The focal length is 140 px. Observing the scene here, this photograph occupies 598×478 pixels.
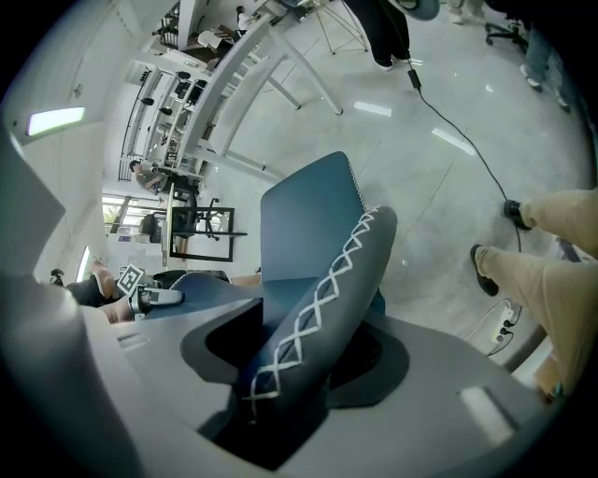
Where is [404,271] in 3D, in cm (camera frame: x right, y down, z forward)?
(53.4, 16.1, 59.2)

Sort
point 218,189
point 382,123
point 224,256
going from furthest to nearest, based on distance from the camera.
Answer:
point 218,189 > point 224,256 > point 382,123

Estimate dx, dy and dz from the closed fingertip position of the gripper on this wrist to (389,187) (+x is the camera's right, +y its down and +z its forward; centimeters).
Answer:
(49.6, -32.5, 53.6)

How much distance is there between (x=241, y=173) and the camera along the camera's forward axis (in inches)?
62.95

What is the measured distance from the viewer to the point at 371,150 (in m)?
0.689

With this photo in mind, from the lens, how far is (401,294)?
590 mm

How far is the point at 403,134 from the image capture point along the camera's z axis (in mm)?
567

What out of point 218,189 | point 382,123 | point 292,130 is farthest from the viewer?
point 218,189

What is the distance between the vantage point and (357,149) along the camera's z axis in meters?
0.741

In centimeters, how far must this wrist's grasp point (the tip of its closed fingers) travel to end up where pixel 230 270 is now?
181.6

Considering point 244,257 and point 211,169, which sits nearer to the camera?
point 244,257

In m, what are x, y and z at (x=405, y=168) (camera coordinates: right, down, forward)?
(0.565, -0.366, 0.584)

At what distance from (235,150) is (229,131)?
1.458 m

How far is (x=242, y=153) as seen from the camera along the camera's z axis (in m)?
1.623

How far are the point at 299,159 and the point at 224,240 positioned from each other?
1.399 meters

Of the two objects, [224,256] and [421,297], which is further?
[224,256]

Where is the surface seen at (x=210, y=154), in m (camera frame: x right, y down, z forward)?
(-0.420, -0.415, 0.573)

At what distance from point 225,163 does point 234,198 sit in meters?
1.126

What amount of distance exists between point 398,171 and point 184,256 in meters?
1.810

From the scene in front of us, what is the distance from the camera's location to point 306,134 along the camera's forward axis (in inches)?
38.63

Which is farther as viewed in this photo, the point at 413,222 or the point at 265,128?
the point at 265,128

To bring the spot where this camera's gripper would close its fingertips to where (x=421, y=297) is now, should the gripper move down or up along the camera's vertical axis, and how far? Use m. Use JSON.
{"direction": "down", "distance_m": 0.232}

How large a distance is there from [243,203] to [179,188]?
8.200 feet

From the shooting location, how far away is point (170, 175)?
7.638 ft

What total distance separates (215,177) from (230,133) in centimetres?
207.1

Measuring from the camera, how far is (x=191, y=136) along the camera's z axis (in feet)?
1.464

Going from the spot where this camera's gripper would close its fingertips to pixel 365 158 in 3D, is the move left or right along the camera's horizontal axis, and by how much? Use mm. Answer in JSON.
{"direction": "right", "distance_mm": 413}
